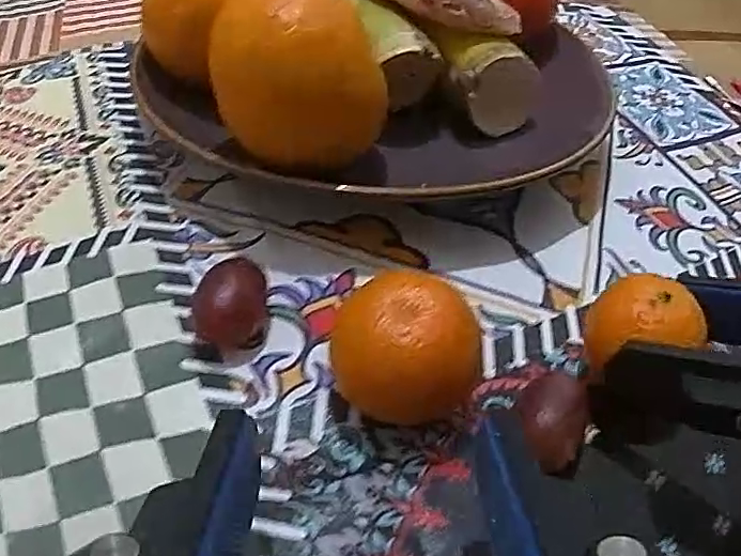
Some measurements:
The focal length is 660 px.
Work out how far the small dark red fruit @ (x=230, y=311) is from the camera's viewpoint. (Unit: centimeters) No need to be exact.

I'd estimate 17cm.

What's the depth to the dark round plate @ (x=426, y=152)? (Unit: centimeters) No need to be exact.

It's 23cm away.

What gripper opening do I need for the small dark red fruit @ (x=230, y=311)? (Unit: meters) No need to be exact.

Around 0.02m, I'd say.

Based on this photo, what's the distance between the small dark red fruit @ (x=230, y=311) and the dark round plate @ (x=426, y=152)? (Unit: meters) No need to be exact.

Straight line: 0.10m.

